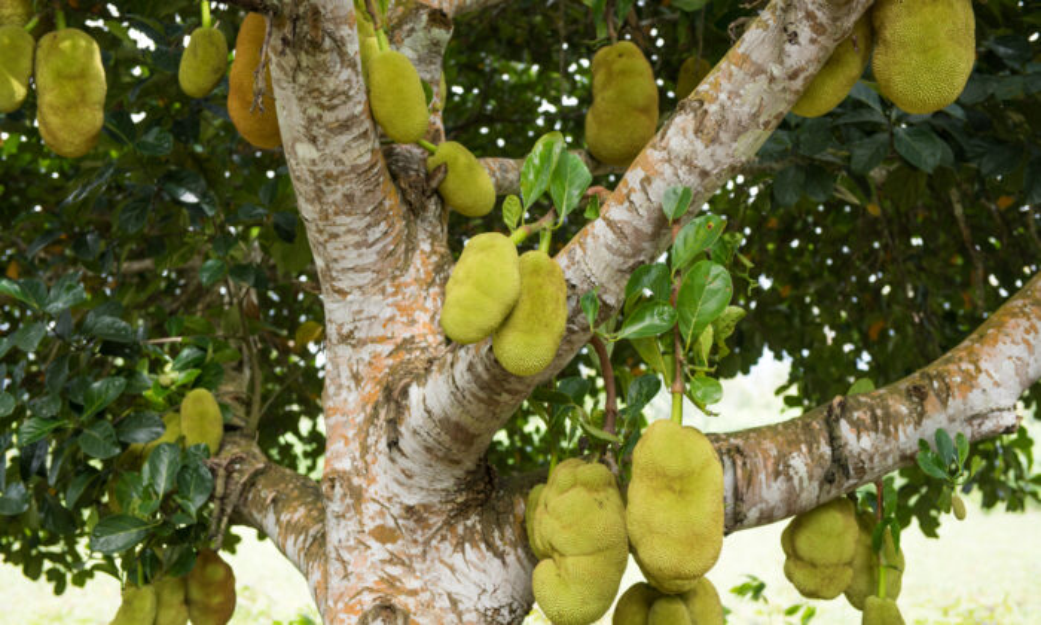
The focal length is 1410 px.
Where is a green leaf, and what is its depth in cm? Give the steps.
Position in the image: (702, 298)
Opposite edges: (684, 341), (716, 264)
Size in the image = √((716 - 684)² + (341 - 264)²) = 83 px
Physical size ≈ 16.8 cm
Depth = focal length × physical size / size in the image = 1410 × 16.8 / 83 = 285.4 cm
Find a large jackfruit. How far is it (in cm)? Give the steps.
Position in the image: (675, 506)
Opposite edges: (674, 423), (675, 593)
Size in the image = √((675 - 674)² + (593 - 423)²) = 170 px
Physical size ≈ 33.4 cm
Depth = focal length × physical size / size in the image = 1410 × 33.4 / 170 = 277.0 cm
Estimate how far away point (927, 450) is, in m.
3.41
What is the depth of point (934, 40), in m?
2.77
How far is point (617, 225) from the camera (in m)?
2.90
